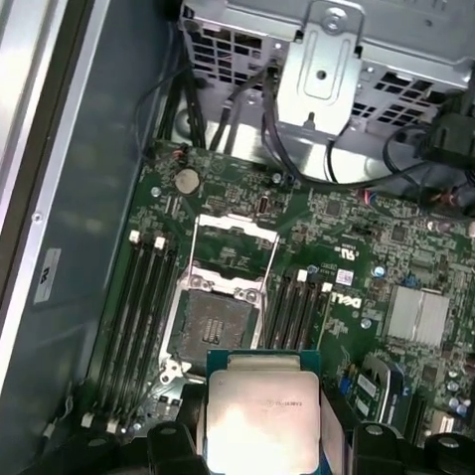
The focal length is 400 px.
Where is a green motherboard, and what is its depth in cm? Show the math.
Location: (352, 276)
Edge pixels: (114, 273), (467, 353)
Size in the image = √((467 − 114)² + (353 − 273)²) = 362 px
Real size ≈ 29.9 cm
Depth = focal length × real size ÷ size in the image = 400 × 29.9 ÷ 362 = 33.0 cm
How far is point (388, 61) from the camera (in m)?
0.254
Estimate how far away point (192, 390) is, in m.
0.141
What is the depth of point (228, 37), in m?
0.268
